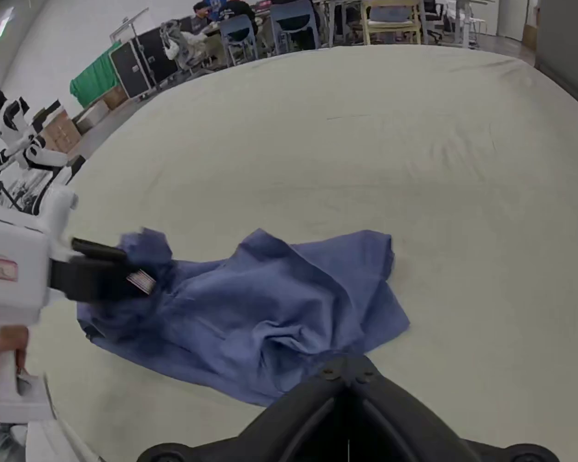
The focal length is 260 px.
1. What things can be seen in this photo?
A crumpled cloth on a covered table, robot grippers, chairs, boxes and people in the background.
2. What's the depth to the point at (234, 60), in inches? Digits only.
141.2
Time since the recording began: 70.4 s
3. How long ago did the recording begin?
70.4 seconds
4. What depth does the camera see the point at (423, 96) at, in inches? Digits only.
20.0
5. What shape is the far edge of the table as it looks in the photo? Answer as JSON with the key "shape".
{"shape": "curved"}
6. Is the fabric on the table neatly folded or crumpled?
Crumpled
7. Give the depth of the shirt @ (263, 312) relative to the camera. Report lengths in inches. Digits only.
8.9
